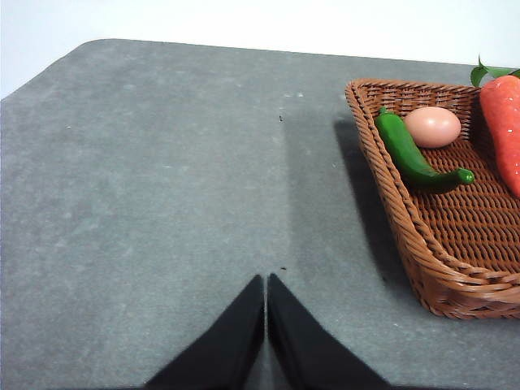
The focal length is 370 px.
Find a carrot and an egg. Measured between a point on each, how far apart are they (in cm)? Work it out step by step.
Carrot: pixel (504, 123), depth ~ 36.2 cm
Egg: pixel (433, 127), depth ~ 37.8 cm
Difference across the image ~ 6.2 cm
Depth difference = 37.8 - 36.2 = 1.6 cm
Distance = sqrt(difference across the image**2 + depth difference**2) = sqrt(6.2**2 + 1.6**2) = 6.4 cm
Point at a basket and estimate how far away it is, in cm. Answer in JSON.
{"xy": [431, 268], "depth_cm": 19.5}
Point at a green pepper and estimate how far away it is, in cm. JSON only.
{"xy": [410, 155], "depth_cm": 34.5}
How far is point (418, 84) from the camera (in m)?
0.42
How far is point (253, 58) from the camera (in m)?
0.64
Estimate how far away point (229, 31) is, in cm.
66.2
